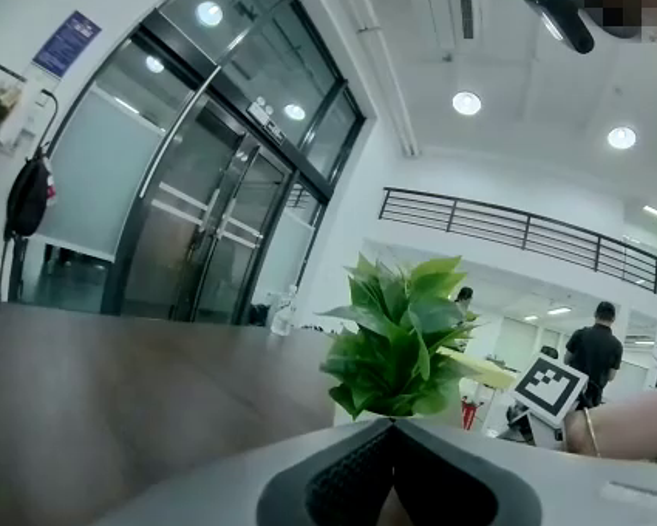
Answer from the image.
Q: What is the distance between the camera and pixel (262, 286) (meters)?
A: The depth is 3.360 m.
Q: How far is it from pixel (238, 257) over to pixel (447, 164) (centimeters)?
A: My estimate is 443.0 cm.
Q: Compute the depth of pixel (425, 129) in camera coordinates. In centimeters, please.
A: Roughly 450.6 cm from the viewpoint.
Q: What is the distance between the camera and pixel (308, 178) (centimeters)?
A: 358.0 cm.
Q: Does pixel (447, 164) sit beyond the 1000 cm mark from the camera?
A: no
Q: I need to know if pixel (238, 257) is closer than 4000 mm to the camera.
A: yes
